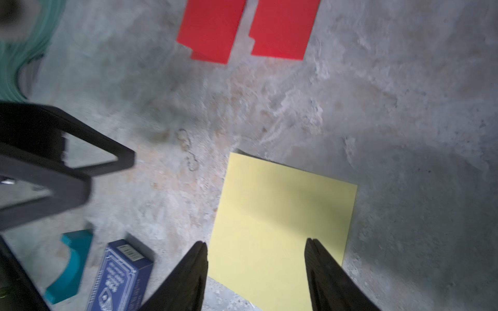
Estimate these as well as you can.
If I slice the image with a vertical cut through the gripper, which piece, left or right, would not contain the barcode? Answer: right
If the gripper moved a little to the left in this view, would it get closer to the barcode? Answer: yes
